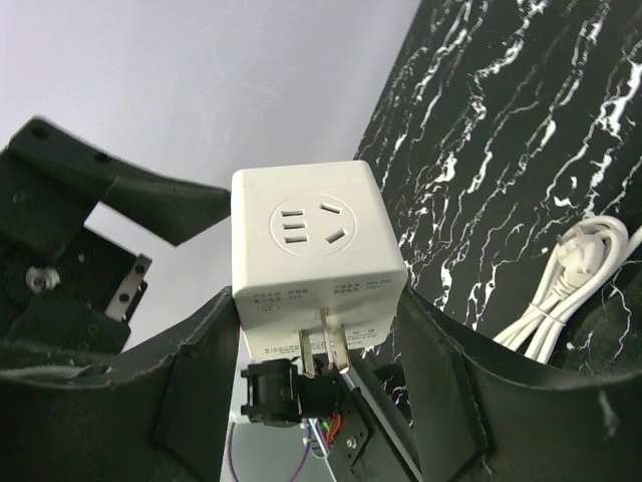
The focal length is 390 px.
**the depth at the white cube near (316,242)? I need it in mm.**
Roughly 134mm.

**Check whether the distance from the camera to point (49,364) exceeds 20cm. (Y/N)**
N

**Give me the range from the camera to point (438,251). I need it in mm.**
Depth: 490mm.

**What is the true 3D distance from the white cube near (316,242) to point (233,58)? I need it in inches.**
approx 23.5in

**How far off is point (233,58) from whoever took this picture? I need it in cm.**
62.9cm from the camera.

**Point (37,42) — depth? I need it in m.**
Estimated at 0.531m.

